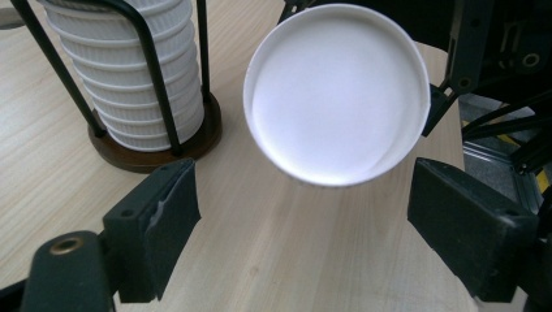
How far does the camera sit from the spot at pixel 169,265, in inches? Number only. 3.1
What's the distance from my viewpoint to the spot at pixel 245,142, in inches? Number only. 10.0
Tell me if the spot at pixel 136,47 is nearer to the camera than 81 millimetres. no
